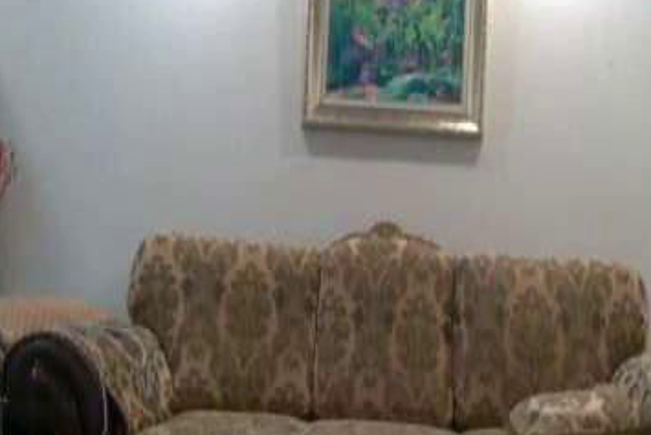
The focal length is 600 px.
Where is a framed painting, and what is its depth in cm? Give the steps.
Pixel: (395, 0)
Edge pixels: (308, 28), (484, 36)
Apparent size = √((484 − 308)² + (36 − 28)²) = 176 px
Actual size ≈ 78.0 cm
Depth = focal length × actual size / apparent size = 600 × 78.0 / 176 = 265.9 cm
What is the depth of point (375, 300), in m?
2.338
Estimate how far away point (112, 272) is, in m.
2.640
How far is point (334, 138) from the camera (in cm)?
265.2
